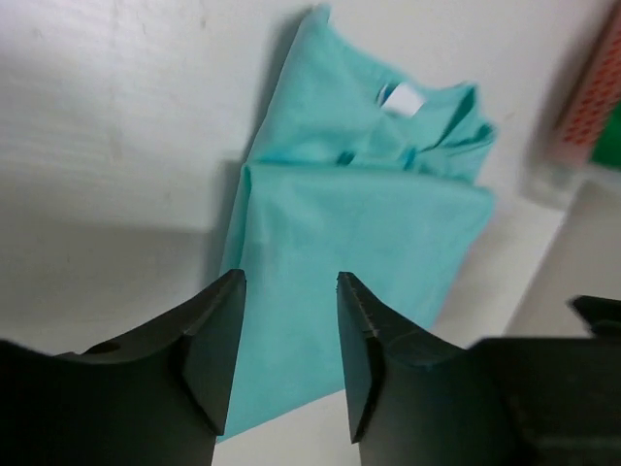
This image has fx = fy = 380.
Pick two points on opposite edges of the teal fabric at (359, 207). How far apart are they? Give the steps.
Physical size ≈ 25.7 cm
Edges: (275, 417), (412, 79)
Size in pixels = √((412 - 275)² + (417 - 79)²) = 365 px
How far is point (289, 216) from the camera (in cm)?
20.1
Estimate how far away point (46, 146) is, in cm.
13.5
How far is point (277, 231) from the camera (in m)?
0.201
